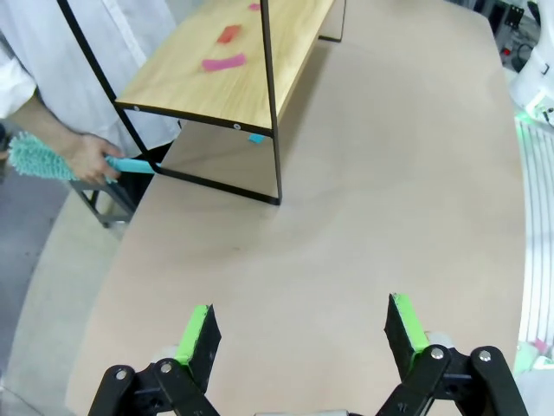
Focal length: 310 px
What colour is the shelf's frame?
Black
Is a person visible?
Yes, part of a person is visible at the upper left.
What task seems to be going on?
Possibly dusting or clearing a shelf
delta depth the point at [54, 251] vs the point at [223, 94]?
Looks like 1.020 m.
